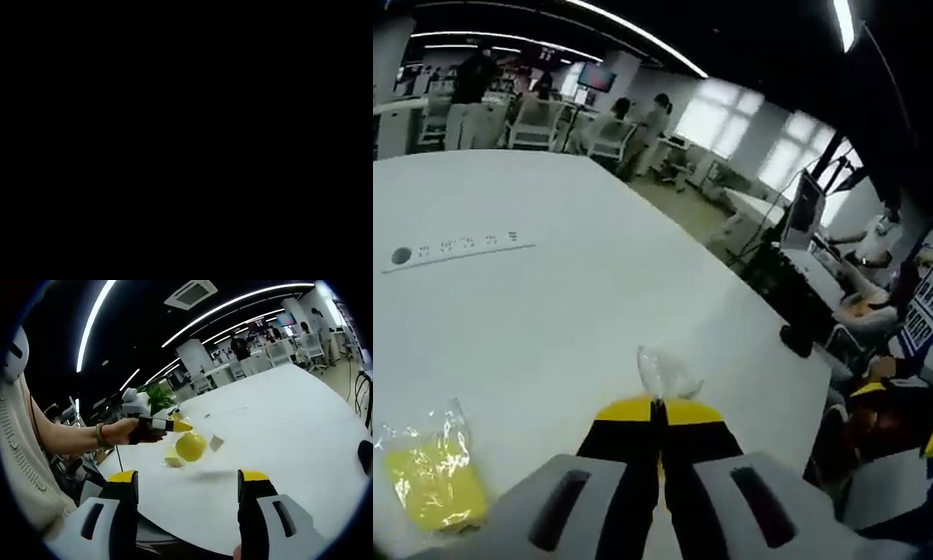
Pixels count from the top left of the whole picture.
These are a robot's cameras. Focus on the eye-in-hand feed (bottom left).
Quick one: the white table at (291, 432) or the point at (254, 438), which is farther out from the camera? Looks like the point at (254, 438).
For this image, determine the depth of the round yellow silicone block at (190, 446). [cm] That's 30.7 centimetres.
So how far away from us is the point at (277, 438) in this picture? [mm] Maybe 288 millimetres.
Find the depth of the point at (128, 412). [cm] That's 29.2 centimetres.
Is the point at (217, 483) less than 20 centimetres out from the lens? no
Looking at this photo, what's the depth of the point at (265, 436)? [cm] I'd say 32.9 centimetres.
